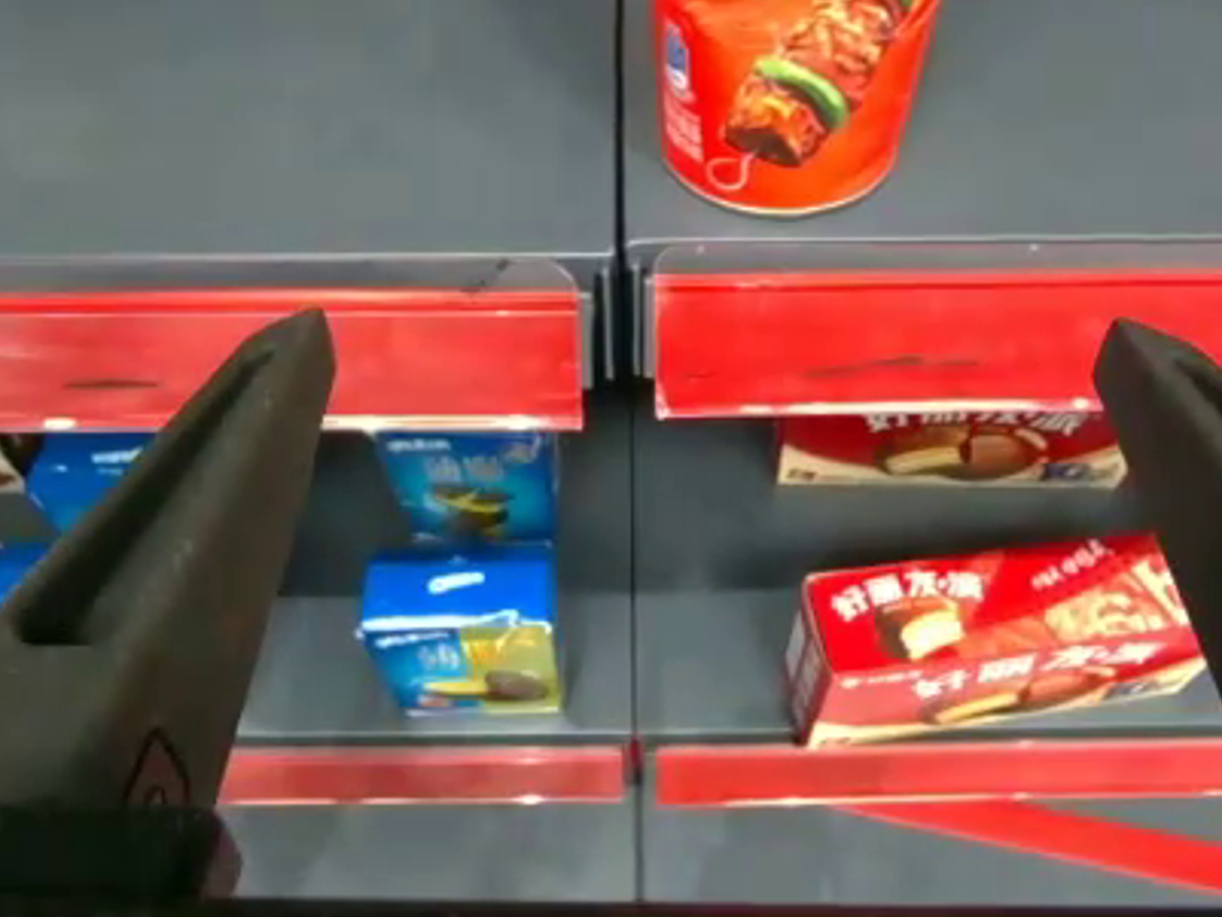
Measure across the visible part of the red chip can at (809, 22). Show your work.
Physical span ≈ 6.6 cm
Endpoints: (653, 22), (934, 22)
Span in pixels = 934 - 653 = 281 px
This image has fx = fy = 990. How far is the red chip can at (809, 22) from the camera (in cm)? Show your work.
Distance = focal length * physical span / span in pixels = 990 * 6.6 / 281 = 23.3 cm
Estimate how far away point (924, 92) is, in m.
0.289
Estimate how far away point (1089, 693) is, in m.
0.542
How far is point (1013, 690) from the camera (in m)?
0.520
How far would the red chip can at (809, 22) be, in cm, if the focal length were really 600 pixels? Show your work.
Distance = focal length * physical span / span in pixels = 600 * 6.6 / 281 = 14.1 cm
